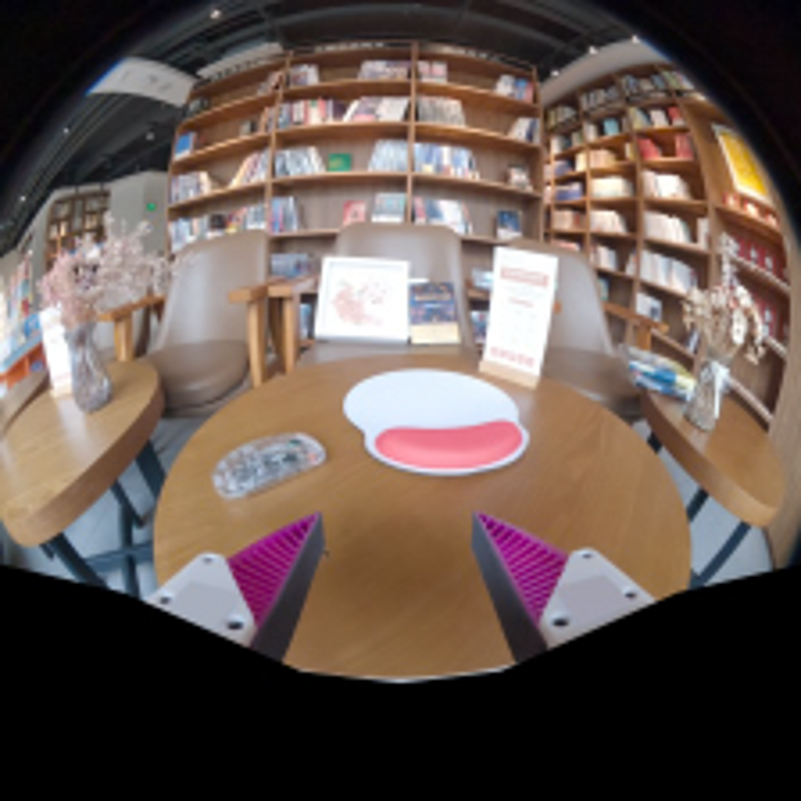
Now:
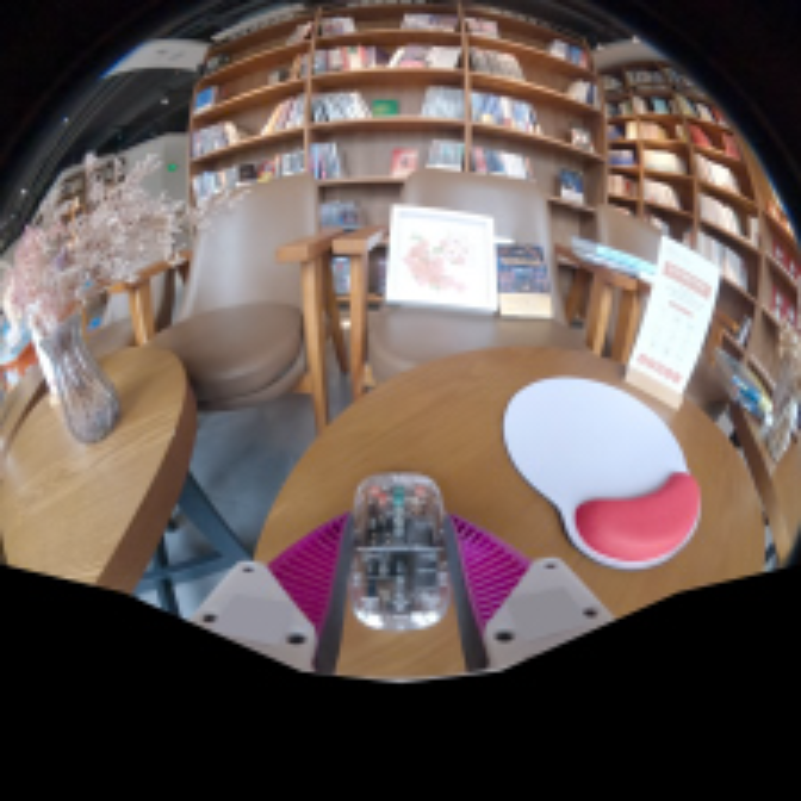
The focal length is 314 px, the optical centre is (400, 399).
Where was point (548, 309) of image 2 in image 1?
[456, 335]
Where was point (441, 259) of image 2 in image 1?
[363, 300]
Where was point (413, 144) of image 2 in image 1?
[362, 197]
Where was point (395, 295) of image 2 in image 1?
[323, 331]
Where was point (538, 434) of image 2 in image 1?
[372, 398]
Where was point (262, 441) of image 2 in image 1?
hidden
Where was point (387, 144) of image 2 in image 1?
[340, 197]
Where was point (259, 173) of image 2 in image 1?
[227, 223]
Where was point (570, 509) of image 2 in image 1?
[373, 433]
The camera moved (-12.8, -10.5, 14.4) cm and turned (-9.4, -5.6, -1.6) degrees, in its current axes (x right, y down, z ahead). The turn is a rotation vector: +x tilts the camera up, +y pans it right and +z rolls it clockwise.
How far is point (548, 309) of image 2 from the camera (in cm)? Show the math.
Same point in image 1: (456, 335)
Lens distortion: too large to triangulate
Depth by eye ≈ 76.8 cm
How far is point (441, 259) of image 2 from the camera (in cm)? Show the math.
Same point in image 1: (363, 300)
Lens distortion: too large to triangulate
Depth by eye ≈ 77.9 cm
